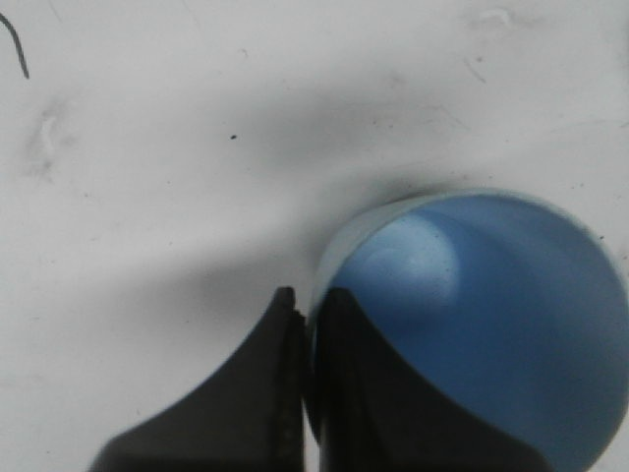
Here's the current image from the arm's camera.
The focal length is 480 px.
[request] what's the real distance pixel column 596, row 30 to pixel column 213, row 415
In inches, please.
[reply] 7.5 inches
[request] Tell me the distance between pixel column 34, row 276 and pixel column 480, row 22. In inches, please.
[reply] 7.6 inches
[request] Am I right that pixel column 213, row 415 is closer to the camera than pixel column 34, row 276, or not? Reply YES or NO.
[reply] YES
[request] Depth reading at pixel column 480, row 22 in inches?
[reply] 7.1 inches
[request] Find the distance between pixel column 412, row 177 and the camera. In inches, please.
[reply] 7.2 inches
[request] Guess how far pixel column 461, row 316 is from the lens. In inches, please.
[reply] 7.2 inches
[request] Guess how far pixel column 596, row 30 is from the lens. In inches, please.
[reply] 7.1 inches
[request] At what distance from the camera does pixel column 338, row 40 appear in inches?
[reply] 7.1 inches
